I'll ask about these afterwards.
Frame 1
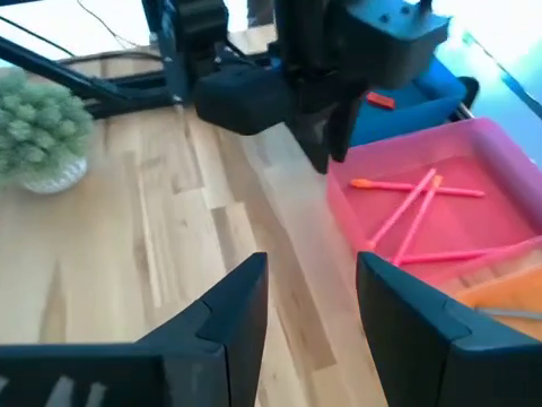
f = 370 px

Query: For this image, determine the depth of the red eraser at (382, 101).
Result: 0.603 meters
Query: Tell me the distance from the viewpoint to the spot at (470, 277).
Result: 0.438 meters
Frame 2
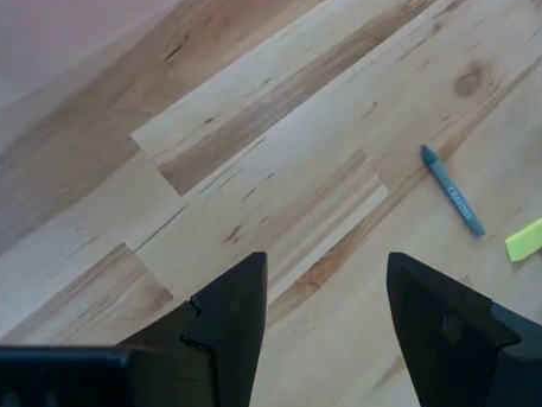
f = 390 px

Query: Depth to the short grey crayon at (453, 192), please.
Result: 0.279 meters
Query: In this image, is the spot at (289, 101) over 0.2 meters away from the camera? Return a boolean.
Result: True
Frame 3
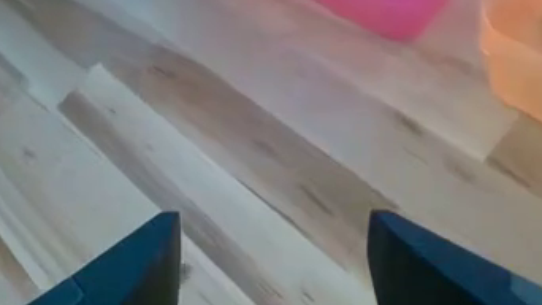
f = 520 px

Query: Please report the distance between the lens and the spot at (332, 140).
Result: 0.300 meters
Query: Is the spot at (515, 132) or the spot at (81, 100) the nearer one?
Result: The spot at (515, 132)
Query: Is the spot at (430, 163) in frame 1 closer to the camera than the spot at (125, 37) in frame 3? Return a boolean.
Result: False
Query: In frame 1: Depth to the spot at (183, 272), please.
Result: 0.442 meters
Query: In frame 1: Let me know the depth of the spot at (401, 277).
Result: 0.085 meters
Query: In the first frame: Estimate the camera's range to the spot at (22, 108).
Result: 0.409 meters
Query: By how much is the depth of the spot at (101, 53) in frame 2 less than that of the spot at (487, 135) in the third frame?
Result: 0.068 meters
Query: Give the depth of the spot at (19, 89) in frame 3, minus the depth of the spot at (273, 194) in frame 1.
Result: -0.131 meters
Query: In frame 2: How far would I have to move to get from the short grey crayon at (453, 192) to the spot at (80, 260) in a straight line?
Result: 0.250 meters
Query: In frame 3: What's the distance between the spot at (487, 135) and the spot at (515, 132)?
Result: 0.014 meters
